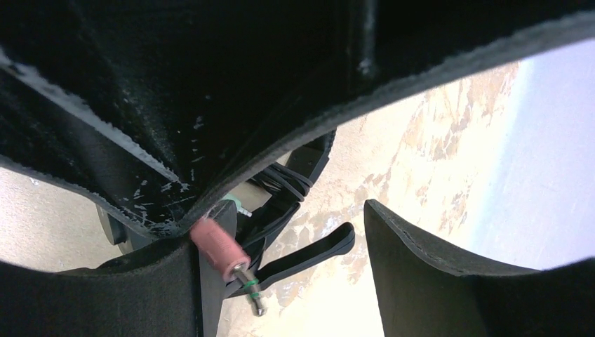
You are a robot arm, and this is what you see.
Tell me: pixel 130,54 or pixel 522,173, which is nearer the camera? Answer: pixel 130,54
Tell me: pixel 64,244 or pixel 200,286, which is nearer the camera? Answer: pixel 200,286
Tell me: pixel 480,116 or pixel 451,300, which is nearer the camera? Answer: pixel 451,300
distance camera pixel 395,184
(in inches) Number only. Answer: 13.0
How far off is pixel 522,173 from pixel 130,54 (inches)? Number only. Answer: 18.7
